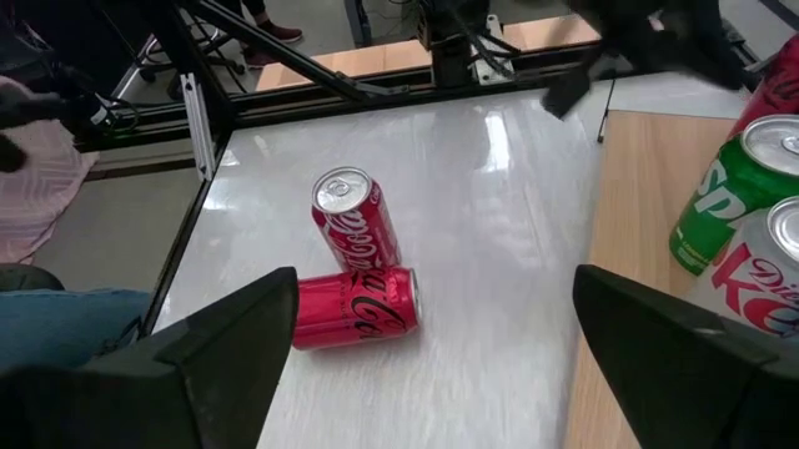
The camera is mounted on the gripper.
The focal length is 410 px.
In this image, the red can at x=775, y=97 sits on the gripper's right.
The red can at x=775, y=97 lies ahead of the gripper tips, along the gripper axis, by eighteen centimetres.
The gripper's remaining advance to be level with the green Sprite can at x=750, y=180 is sixteen centimetres.
